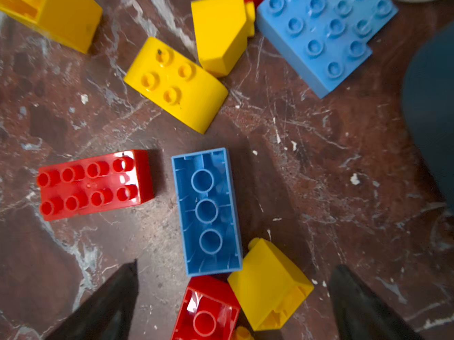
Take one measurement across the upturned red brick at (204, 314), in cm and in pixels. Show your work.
Real size ≈ 3.3 cm
Edge pixels: (180, 308), (236, 323)
Size in pixels = sqrt((236 - 180)^2 + (323 - 308)^2) = 58 px
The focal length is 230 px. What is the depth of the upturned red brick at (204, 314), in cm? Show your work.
Distance = focal length * real size / size in pixels = 230 * 3.3 / 58 = 13.1 cm
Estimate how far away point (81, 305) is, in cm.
7.0
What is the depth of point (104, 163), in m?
0.141
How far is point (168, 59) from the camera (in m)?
0.136
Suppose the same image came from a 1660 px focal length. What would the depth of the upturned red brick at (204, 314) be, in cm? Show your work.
Distance = focal length * real size / size in pixels = 1660 * 3.3 / 58 = 94.4 cm
